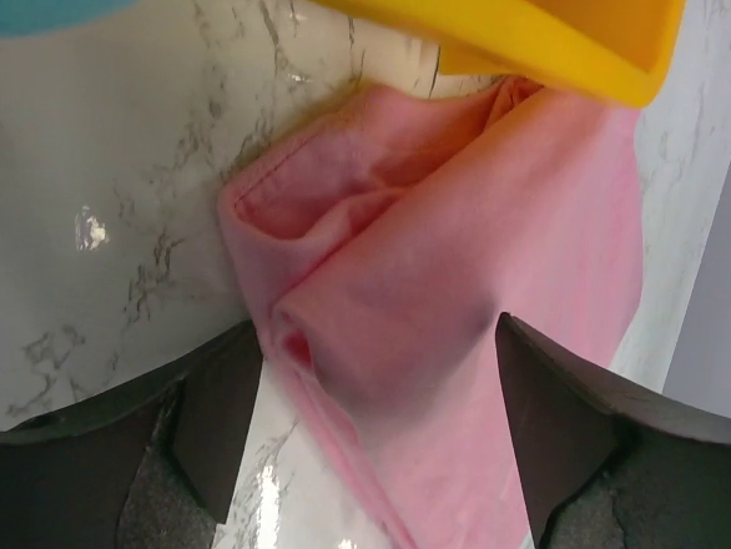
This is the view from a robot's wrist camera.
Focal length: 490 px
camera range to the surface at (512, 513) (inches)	8.4
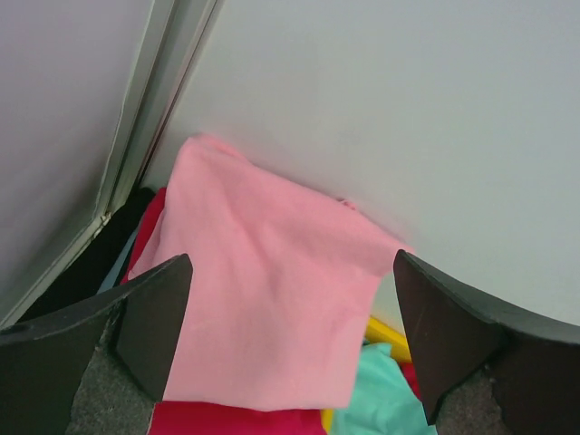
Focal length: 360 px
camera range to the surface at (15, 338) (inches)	2.6
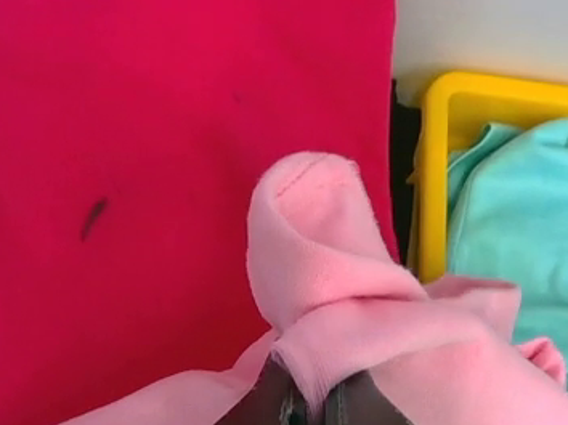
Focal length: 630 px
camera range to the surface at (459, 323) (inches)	5.1
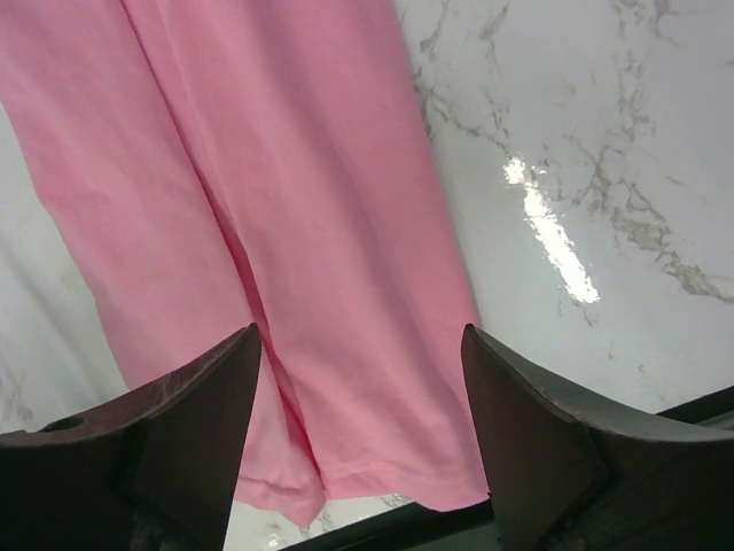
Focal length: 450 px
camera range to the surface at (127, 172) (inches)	10.0
